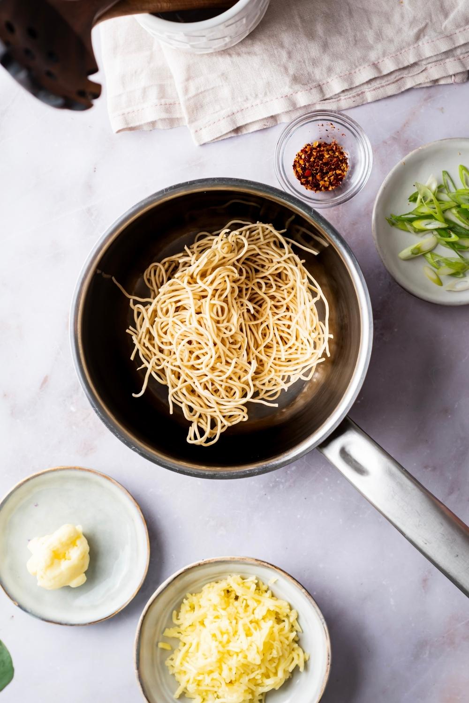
Is the small glass bowl located at <324, 133> less than 0.4 metres away from where the picture was taken?
No
Is the pat of butter less than 1 metre away from where the picture was taken?
Yes
Is the pot rim located at <147, 448> less than 0.34 metres away from where the picture was taken?
No
